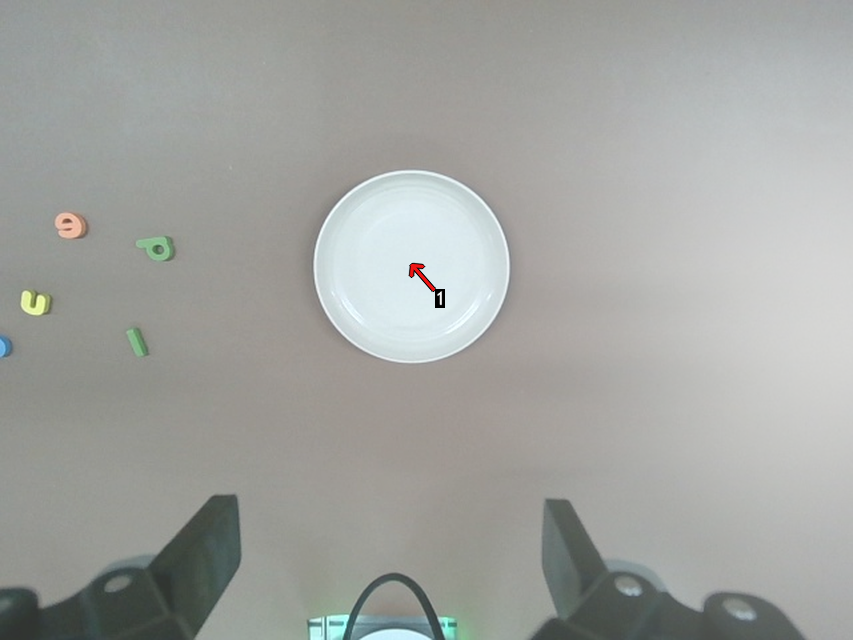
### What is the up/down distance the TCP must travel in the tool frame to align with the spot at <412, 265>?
up 7.4 cm

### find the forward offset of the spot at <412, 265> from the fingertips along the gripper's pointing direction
39.2 cm

